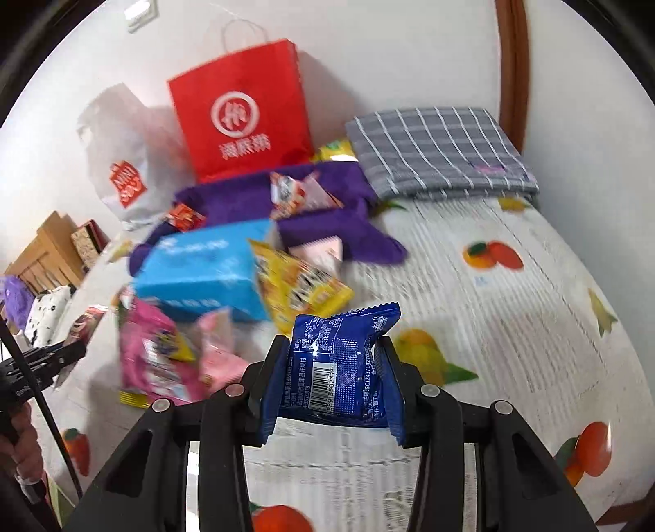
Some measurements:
Would you say the dark blue snack packet at pixel (339, 364) or the grey checked cloth at pixel (438, 151) is farther from the camera? The grey checked cloth.
How far into the scene is the point at (485, 358), counting from the camera? About 17 centimeters.
Give me the direct distance from the dark blue snack packet at pixel (339, 364) to the grey checked cloth at pixel (438, 151). About 43 centimeters.
